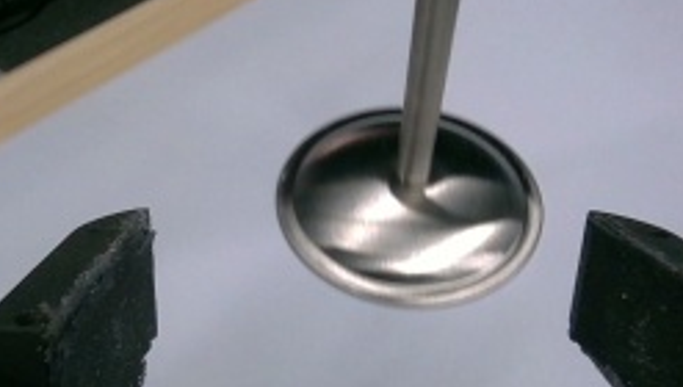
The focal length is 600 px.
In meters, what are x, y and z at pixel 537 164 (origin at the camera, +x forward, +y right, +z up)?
(0.360, 0.115, 0.017)

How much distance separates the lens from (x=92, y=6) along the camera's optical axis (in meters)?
1.991

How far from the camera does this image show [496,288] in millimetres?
301

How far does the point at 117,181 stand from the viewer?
0.354 meters

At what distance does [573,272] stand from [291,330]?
145mm

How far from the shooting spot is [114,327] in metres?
0.079

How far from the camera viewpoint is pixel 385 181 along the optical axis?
1.108 feet

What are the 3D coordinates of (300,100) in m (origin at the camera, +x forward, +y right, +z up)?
(0.402, -0.028, 0.061)

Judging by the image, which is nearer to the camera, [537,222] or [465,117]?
[537,222]

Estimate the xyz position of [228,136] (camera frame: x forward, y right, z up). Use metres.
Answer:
(0.379, -0.072, 0.036)

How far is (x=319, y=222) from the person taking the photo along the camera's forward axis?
321 mm

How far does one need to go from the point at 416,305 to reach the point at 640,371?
0.691ft

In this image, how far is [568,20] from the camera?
0.465 metres

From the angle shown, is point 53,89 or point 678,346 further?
point 53,89

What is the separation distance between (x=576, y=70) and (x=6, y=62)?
183.0 cm

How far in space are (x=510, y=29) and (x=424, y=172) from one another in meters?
0.193

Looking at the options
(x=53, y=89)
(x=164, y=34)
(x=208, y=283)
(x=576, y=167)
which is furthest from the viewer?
(x=164, y=34)

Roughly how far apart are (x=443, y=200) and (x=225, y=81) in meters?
0.182

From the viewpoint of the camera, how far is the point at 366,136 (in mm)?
363

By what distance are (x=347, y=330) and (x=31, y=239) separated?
0.183 m

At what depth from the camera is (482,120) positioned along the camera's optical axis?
389 mm

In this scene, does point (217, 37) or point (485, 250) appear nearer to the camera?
point (485, 250)

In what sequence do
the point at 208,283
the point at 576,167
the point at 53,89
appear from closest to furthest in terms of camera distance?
the point at 208,283
the point at 576,167
the point at 53,89
